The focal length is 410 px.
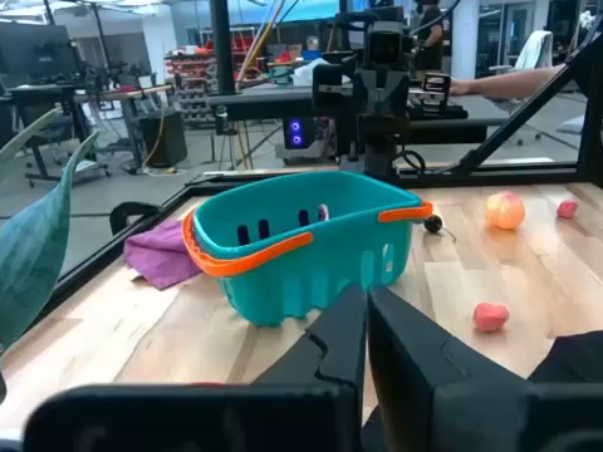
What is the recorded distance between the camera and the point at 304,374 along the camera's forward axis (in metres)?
0.061

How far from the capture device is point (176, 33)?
4.503m

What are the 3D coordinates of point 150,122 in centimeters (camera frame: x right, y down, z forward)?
(-136.2, -93.7, 376.7)

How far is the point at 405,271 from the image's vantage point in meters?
0.449

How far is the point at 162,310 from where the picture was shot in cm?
39.6

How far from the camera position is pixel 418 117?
994mm

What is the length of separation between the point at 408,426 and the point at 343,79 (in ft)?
1.909

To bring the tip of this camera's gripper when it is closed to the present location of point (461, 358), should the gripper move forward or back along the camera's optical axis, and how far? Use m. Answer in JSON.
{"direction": "back", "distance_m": 0.044}

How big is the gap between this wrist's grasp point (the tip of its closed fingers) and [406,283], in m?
0.326

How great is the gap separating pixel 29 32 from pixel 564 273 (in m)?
4.414

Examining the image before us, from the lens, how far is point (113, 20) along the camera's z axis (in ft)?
14.540

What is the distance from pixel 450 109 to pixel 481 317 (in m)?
0.803

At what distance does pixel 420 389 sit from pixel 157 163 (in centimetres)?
411.6

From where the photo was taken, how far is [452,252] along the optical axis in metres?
0.472

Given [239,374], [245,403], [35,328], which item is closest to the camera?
[245,403]

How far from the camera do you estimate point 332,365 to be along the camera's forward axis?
0.206 ft

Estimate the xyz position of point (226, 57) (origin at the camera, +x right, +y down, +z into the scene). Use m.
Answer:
(-0.195, -0.444, 1.084)

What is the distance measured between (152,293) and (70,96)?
3.867 m

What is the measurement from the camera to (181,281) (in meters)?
0.455

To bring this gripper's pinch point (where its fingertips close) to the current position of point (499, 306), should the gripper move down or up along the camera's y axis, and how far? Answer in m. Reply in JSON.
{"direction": "down", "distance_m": 0.049}

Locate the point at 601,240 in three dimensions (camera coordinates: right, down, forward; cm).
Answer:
(36.6, 1.7, 47.0)

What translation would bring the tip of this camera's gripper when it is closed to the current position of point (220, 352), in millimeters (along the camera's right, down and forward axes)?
(-82, 82, 224)

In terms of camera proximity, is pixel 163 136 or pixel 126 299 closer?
pixel 126 299

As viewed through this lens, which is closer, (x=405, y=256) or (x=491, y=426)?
(x=491, y=426)

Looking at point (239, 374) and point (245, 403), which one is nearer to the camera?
point (245, 403)

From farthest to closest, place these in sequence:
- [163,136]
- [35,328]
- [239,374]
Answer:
[163,136] → [35,328] → [239,374]

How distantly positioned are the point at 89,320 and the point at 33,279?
242 mm
